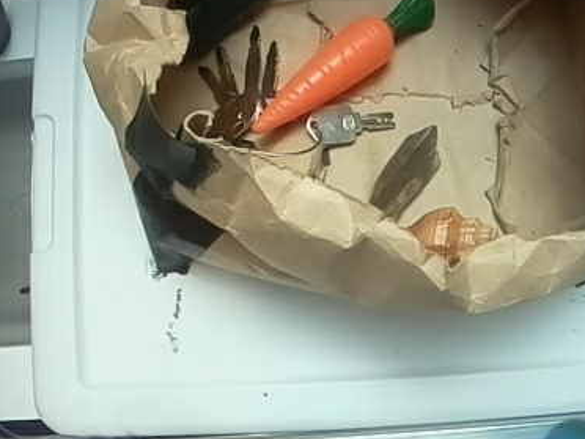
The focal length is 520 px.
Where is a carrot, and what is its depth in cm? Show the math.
Position in the image: (360, 49)
Edge pixels: (327, 44), (355, 82)
Size in pixels = √((355 − 327)² + (82 − 44)²) = 47 px
Physical size ≈ 2.6 cm
Distance = focal length × physical size ÷ size in pixels = 520 × 2.6 ÷ 47 = 28.8 cm
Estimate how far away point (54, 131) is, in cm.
32.0
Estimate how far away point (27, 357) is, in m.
0.316
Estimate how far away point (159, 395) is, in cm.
30.4
